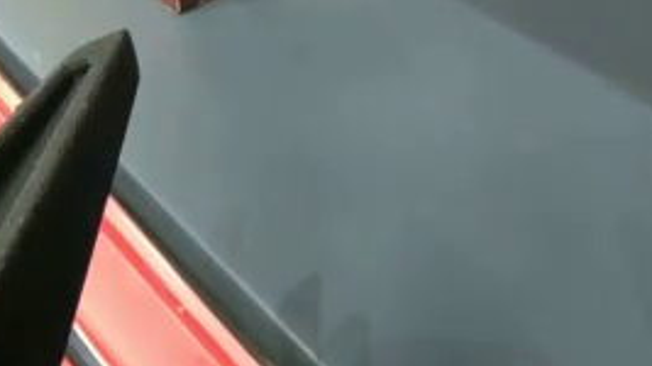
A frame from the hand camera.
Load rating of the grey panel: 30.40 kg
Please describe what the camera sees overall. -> A plain grey surface takes up most of the view, with a few soft shadows on it. A red area runs along its dark edge at the lower left, and a black gripper finger reaches in from the left. A bit of a reddish-brown object shows at the top.
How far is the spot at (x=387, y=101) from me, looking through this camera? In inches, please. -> 10.4
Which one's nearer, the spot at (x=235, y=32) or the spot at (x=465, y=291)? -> spot at (x=465, y=291)
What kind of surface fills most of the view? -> A smooth, flat grey surface
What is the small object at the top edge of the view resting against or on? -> The small reddish-brown object appears to be on the flat grey surface.
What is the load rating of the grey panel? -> 30.40 kg
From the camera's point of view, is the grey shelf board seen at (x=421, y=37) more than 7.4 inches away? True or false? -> True
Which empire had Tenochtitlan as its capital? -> The Aztec Empire
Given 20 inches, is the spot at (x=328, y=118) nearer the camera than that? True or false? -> True
